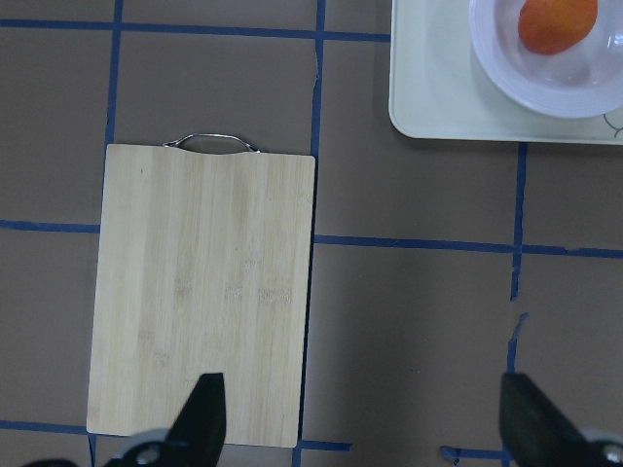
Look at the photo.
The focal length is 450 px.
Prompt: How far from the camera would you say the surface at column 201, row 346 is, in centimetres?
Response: Around 52.0 cm.

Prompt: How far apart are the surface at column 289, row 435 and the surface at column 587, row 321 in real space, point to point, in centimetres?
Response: Somewhere around 36.3 cm.

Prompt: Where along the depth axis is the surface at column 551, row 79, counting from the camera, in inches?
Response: Roughly 20.5 in from the viewpoint.

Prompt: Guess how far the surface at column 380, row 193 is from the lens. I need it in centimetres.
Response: Depth: 52.4 cm.

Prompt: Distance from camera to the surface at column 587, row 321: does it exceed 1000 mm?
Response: no

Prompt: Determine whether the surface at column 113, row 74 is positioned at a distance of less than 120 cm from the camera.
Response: yes

